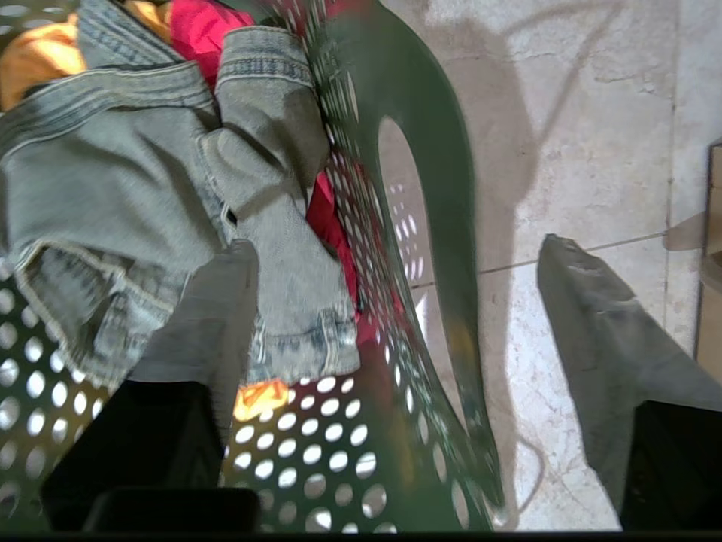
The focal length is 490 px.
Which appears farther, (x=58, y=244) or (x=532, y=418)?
(x=532, y=418)

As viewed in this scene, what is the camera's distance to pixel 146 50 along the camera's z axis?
301 mm

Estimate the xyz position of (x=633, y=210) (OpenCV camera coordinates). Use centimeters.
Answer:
(28.4, -6.3, 50.5)

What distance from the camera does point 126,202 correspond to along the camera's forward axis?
281 mm

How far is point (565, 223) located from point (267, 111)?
0.342 meters

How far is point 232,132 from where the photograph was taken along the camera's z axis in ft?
0.959

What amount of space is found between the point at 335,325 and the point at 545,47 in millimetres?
323

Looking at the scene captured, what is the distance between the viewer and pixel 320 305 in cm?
33.9

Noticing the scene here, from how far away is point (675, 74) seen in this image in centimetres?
46.5

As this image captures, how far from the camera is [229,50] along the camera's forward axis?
285 mm

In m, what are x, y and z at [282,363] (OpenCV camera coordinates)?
(-0.058, 0.069, 0.358)

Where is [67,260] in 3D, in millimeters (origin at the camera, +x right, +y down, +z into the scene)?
(-184, -6, 301)

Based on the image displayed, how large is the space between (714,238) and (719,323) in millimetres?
97

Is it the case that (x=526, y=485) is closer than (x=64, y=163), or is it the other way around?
(x=64, y=163)

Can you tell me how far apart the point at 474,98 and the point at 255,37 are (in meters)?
0.238

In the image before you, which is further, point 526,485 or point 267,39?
point 526,485

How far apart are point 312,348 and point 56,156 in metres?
0.203

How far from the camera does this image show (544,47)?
0.445 metres

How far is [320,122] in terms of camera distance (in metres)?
0.308

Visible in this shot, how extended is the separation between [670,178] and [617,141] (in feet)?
0.245

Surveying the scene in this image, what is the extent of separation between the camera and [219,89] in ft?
0.961
